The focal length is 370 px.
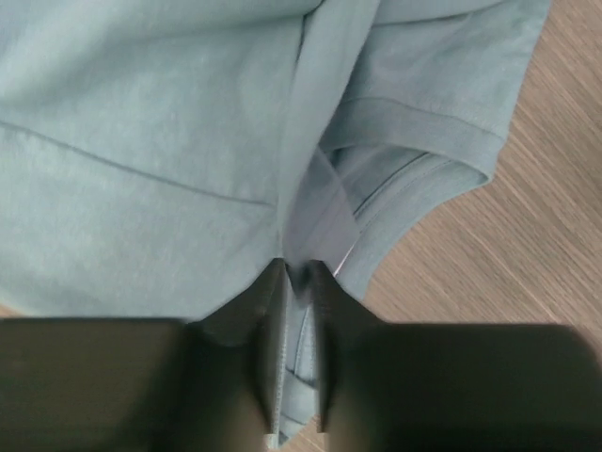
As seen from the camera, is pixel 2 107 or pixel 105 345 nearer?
pixel 105 345

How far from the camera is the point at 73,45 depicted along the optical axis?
156 millimetres

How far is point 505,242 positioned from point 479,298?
0.116 ft

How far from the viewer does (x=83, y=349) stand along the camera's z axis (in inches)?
1.31

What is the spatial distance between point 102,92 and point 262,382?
0.511ft

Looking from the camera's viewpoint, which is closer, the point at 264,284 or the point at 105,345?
the point at 105,345

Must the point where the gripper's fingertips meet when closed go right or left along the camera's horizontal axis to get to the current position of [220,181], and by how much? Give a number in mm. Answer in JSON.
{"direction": "left", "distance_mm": 38}

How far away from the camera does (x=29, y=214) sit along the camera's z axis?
18.0 centimetres

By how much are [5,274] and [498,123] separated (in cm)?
26.2

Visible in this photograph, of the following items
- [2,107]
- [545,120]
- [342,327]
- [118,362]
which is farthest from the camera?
[545,120]

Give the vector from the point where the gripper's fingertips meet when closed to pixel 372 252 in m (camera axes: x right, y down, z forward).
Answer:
(0.040, -0.004, 0.046)

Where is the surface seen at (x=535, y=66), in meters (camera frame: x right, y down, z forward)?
(0.124, -0.084, 0.193)

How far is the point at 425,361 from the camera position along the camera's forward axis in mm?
33

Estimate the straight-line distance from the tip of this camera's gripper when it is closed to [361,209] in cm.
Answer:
5.6

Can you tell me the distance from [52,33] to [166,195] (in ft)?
0.269

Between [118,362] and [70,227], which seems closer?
[118,362]

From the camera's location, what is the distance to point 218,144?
178 mm

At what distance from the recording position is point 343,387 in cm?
5.3

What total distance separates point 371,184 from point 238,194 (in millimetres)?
67

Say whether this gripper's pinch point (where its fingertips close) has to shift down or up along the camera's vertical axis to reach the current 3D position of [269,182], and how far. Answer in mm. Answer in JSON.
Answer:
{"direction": "up", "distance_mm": 39}

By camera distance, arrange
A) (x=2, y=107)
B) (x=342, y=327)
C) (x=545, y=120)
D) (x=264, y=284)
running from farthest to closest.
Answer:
(x=545, y=120), (x=2, y=107), (x=264, y=284), (x=342, y=327)

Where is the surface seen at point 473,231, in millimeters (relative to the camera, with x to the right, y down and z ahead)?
(96, 3, 207)

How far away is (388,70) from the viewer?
0.583 ft

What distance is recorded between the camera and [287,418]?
20.9 centimetres

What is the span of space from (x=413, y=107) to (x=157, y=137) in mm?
125

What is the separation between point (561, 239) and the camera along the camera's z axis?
211 millimetres

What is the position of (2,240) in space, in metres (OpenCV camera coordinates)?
(-0.150, 0.007, 0.182)
